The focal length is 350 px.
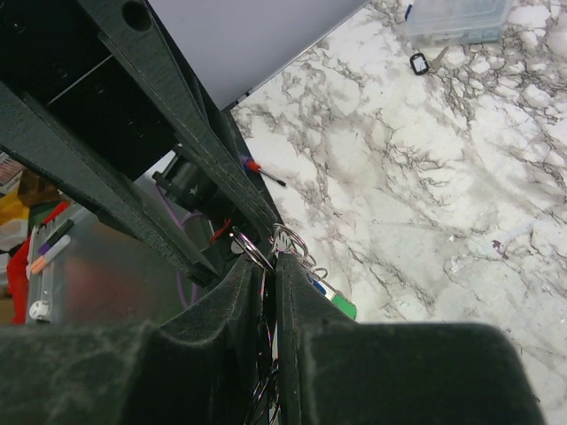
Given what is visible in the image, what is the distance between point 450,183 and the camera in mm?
435

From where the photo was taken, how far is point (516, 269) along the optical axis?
1.183 feet

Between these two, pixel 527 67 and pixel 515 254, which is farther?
pixel 527 67

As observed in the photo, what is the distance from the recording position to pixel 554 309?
0.331 meters

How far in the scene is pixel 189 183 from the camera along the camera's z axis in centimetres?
48.5

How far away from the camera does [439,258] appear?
0.402 metres

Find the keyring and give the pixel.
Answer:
[288, 239]

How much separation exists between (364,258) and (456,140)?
19.9 centimetres

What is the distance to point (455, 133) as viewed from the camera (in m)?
0.460

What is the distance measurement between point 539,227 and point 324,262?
248 mm

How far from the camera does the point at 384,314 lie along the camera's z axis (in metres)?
0.406

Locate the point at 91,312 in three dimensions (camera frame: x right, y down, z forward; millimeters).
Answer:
(-372, 186, 658)

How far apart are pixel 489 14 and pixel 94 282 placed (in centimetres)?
81.3

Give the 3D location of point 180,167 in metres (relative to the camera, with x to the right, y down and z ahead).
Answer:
(-0.147, -0.065, 0.480)

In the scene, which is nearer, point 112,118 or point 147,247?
point 112,118

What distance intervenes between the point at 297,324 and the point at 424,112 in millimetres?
500

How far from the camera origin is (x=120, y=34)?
110mm

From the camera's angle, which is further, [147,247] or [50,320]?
[50,320]
